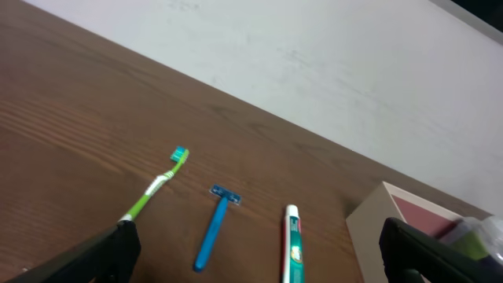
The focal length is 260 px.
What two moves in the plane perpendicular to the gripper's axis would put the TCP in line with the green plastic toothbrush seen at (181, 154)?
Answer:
Left 10.0 centimetres and down 9.7 centimetres.
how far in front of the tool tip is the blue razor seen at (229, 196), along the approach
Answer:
19.4 centimetres.
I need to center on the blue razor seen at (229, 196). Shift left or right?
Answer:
Left.
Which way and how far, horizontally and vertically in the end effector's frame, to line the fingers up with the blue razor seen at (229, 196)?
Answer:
Left 3.1 centimetres and down 13.6 centimetres.
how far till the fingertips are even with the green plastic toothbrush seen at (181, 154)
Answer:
23.7 centimetres.
